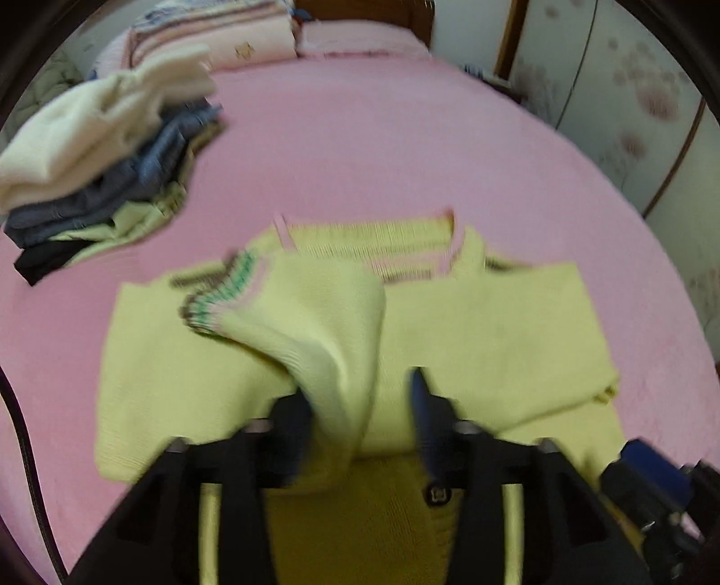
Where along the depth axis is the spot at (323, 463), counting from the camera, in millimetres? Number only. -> 102
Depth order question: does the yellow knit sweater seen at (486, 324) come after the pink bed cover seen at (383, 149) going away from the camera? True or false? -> false
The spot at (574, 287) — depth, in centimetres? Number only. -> 18.2
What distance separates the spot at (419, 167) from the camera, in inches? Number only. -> 10.4
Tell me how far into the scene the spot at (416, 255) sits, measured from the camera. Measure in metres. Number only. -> 0.186
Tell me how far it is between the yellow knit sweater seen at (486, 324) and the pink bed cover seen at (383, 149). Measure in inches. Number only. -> 9.2
